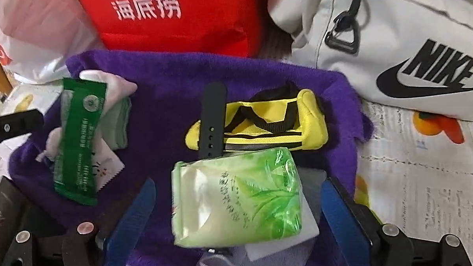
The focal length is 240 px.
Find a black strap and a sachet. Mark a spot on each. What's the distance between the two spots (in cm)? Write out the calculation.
Black strap: at (214, 118), depth ≈ 17.4 cm
Sachet: at (80, 142), depth ≈ 19.8 cm
Offset in the image plane ≈ 13.8 cm
Depth offset = 19.8 - 17.4 = 2.4 cm
Straight-line distance = √(offset in the image plane² + depth offset²) = √(13.8² + 2.4²) = 14.0 cm
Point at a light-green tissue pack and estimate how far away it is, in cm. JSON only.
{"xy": [237, 197], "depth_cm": 13.4}
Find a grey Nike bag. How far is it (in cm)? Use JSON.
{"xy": [410, 24], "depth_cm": 16.1}
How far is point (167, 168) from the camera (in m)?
0.215
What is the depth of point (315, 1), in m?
0.205
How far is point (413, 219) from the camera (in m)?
0.163
